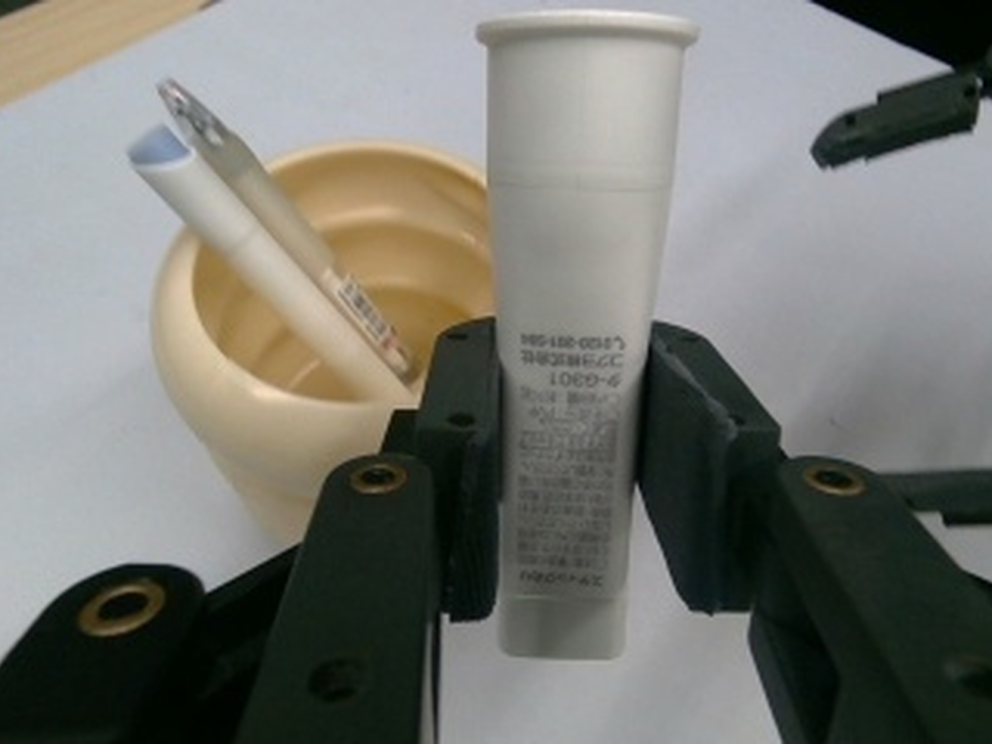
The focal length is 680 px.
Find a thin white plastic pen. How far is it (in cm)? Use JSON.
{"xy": [227, 153], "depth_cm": 15.3}
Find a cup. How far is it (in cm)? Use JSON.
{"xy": [385, 193], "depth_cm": 19.4}
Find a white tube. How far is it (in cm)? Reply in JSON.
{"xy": [568, 348], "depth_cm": 8.3}
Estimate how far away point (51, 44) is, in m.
0.37
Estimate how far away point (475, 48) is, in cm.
36.6
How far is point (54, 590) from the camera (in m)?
0.21
